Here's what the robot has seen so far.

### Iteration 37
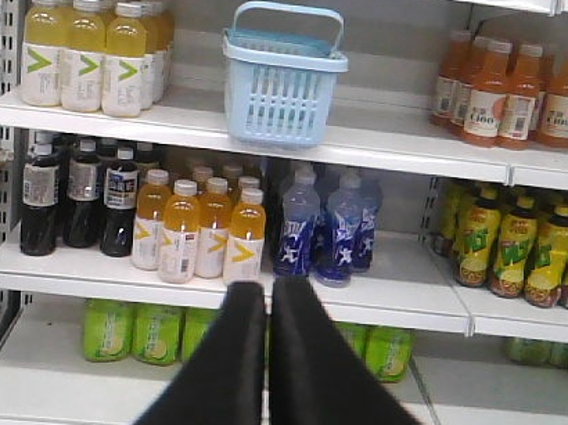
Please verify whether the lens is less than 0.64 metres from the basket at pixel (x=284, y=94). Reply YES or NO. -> NO
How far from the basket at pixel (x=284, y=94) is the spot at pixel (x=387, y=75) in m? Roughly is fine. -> 0.5 metres
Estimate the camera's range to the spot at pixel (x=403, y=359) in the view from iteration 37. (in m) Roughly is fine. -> 1.5 metres
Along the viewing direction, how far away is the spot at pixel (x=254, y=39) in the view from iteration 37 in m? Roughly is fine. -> 1.2 metres

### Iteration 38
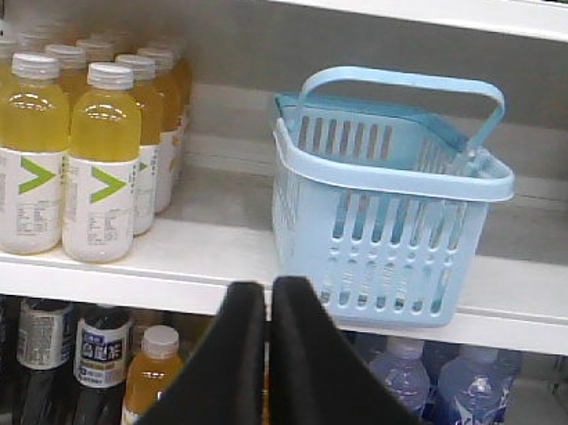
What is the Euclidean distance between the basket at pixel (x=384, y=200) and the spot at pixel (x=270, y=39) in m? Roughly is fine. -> 0.4 metres
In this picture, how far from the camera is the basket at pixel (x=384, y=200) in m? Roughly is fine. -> 0.6 metres
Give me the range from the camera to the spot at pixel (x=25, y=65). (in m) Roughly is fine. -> 0.6 metres
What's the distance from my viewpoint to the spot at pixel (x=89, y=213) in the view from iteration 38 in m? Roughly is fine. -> 0.6 metres

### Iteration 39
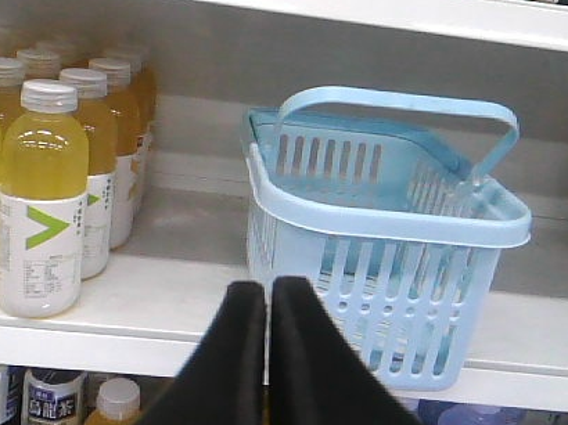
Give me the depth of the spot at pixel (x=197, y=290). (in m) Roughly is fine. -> 0.6 metres
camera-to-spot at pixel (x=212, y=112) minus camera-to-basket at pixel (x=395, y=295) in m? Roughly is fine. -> 0.3 metres
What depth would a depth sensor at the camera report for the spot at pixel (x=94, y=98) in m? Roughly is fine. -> 0.6 metres
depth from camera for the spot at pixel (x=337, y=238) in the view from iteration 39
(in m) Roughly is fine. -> 0.5 metres
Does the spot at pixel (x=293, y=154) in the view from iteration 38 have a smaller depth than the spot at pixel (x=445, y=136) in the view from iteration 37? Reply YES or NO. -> YES
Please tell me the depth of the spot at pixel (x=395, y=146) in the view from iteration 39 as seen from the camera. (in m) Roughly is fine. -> 0.7 metres
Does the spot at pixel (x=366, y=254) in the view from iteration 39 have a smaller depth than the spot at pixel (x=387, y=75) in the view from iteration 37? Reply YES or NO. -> YES
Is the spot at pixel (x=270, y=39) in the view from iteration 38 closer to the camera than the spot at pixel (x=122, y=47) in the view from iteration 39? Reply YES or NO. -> NO
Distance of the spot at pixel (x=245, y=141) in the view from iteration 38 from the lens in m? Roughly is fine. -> 1.0 metres
